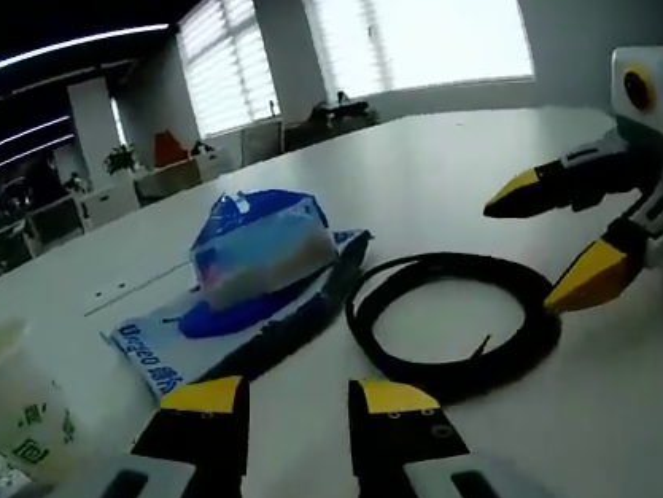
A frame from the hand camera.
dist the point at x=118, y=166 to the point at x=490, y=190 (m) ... 3.94
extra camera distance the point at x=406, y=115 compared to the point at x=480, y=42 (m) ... 0.59
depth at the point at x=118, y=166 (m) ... 3.21
